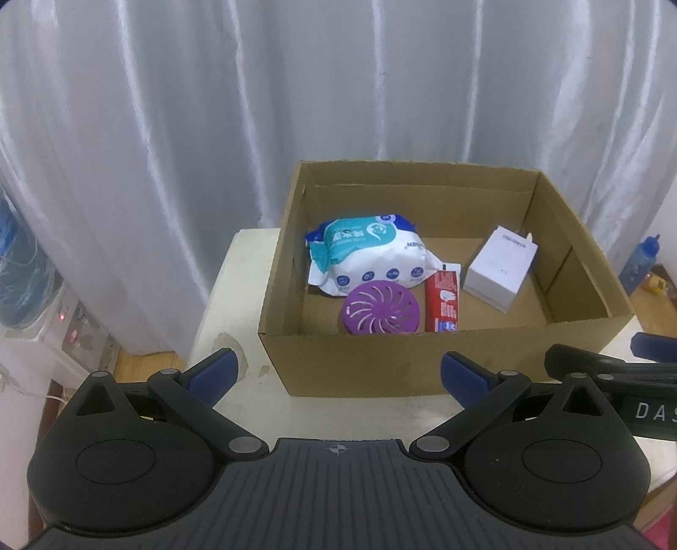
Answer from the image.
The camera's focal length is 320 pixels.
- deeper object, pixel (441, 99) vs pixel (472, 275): Pixel (441, 99).
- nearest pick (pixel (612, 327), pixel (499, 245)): Pixel (612, 327).
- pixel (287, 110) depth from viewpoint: 382 millimeters.
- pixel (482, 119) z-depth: 406 millimeters.
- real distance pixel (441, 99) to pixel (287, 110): 220 millimeters.
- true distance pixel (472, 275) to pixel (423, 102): 253 millimeters.
